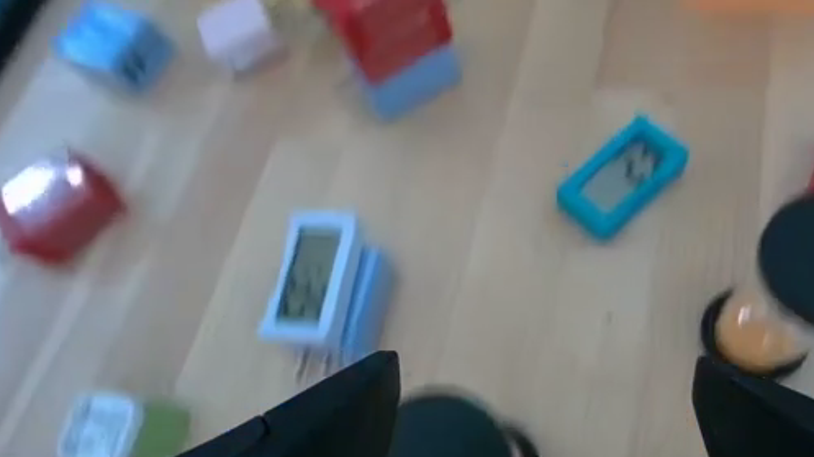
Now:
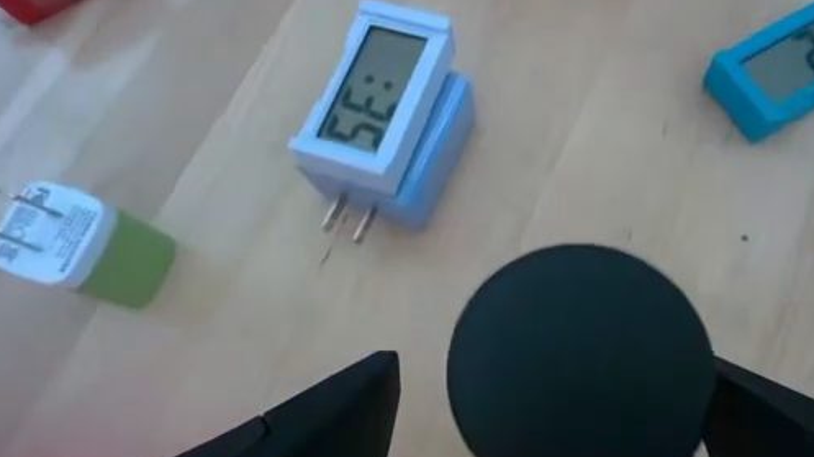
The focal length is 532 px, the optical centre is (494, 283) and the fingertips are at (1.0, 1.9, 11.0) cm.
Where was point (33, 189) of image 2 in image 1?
[82, 402]
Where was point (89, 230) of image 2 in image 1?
[124, 426]
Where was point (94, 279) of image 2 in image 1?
out of view
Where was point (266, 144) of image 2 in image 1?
[244, 324]
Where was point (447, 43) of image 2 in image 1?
[356, 231]
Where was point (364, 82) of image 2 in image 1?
[302, 272]
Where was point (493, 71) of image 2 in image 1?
[401, 229]
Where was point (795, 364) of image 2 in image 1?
[660, 412]
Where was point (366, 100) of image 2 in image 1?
[306, 284]
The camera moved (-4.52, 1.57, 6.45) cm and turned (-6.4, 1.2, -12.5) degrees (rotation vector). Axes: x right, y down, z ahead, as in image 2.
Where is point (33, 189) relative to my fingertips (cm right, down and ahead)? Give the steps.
Match in image 1: (82, 402)
Lens distortion: small
Without the rotation = (82, 402) rotated by (6.4, -1.2, 12.5) degrees = (58, 250)
Shift in y = 250 - 189 = 61 px
Pixels from centre = 250 - 283 = -33 px
Depth = (focal length * move down - pixels from centre * move ahead) / shift = (532 * 1.57 - (-33) * 6.45) / 61 = (835.24 - (-212.85)) / 61 = 1048.09 / 61 = 17.2 cm
Right of the camera ≈ -15.1 cm
Down from the camera ≈ -3.1 cm
Offset = (right, down, depth) - fingertips = (-15.1, -3.1, 17.2) - (1.0, 1.9, 11.0) = (-16.1, -5.0, 6.2) cm
Between the fingers? no
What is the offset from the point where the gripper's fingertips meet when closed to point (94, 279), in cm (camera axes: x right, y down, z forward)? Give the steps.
Match in image 1: out of view, so can't triangulate
Estimated depth ≈ 17.8 cm
Right of the camera ≈ -13.6 cm
Down from the camera ≈ -0.1 cm
Offset = (right, down, depth) - fingertips = (-13.6, -0.1, 17.8) - (1.0, 1.9, 11.0) = (-14.6, -2.0, 6.8) cm
Between the fingers? no
